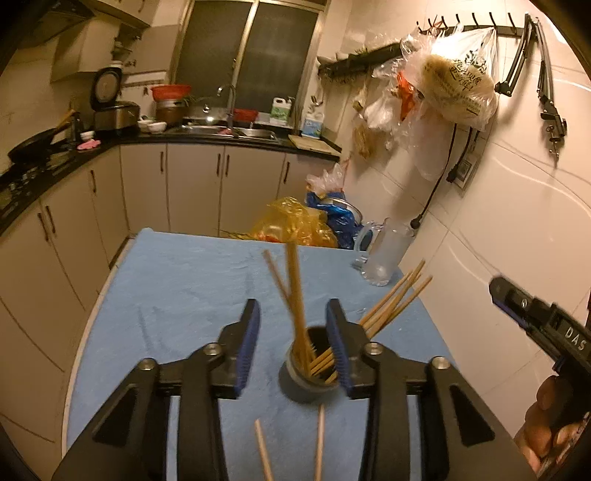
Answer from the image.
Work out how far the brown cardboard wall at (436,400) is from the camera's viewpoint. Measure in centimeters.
not found
Please report the distance between the lens and the blue tablecloth at (177,289). Measure in centimeters.
38.1
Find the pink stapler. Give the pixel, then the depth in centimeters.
no pink stapler in view
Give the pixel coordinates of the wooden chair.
can't see any wooden chair
distance camera the surface at (447,321)
Measure in centimeters.
53.4
